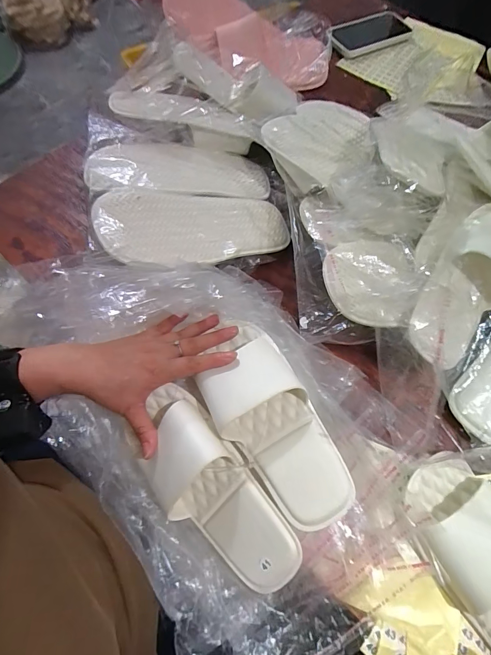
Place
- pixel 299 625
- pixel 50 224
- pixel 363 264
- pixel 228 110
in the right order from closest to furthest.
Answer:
pixel 299 625 < pixel 363 264 < pixel 50 224 < pixel 228 110

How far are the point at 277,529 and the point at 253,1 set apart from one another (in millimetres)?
837

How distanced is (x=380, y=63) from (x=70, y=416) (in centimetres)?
82.8

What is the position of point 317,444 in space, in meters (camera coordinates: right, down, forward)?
(0.073, 0.119, 0.360)

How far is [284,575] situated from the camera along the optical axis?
1.082ft

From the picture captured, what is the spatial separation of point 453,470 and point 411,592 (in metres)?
0.129

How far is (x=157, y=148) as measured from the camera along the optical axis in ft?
1.617

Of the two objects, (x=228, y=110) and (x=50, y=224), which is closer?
(x=50, y=224)

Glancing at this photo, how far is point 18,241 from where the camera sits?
1.555ft

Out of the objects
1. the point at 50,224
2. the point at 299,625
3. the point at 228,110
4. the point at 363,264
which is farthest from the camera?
the point at 228,110

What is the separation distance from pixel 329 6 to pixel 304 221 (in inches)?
23.96

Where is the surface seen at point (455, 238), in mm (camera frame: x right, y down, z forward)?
(249, -106, 430)

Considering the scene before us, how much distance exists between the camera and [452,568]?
337 mm

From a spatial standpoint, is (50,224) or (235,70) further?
(235,70)

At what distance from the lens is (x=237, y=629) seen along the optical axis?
337 mm

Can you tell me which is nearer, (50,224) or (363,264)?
(363,264)

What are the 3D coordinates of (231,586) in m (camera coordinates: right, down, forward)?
(-0.015, 0.267, 0.361)

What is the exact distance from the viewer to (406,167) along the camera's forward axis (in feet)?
1.206

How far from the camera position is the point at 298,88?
0.639 m

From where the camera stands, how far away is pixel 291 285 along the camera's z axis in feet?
1.611

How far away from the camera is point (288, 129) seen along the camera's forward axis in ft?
1.545

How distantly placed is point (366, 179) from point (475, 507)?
0.341 m

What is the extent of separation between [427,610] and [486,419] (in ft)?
0.663
